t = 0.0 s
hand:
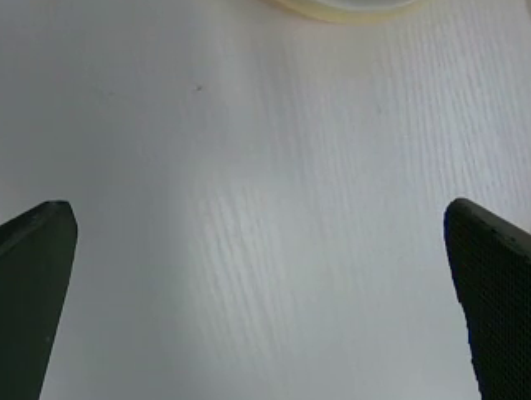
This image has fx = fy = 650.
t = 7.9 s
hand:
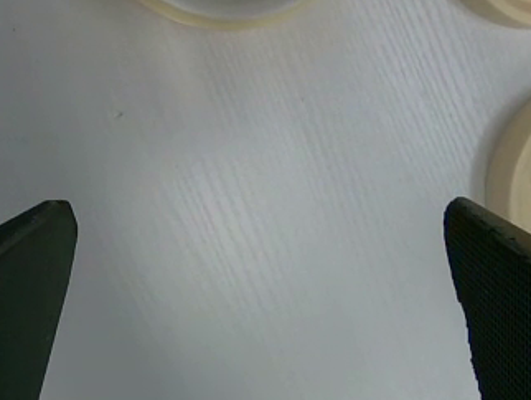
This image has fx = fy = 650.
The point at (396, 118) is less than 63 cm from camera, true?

Yep

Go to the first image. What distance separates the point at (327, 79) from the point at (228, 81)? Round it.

5 cm

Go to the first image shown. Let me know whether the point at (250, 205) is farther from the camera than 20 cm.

Yep

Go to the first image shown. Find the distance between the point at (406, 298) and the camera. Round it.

33 cm

